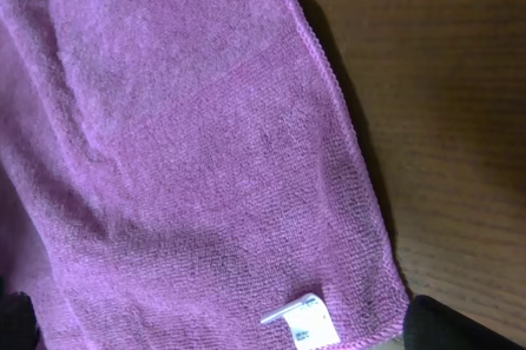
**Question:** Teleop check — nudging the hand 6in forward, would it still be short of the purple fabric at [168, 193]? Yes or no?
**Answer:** No

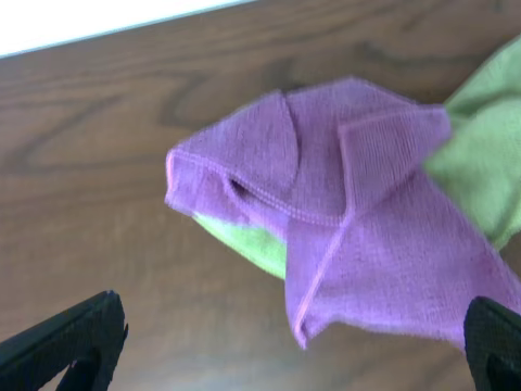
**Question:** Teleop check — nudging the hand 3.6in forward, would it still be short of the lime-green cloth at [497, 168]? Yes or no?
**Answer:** Yes

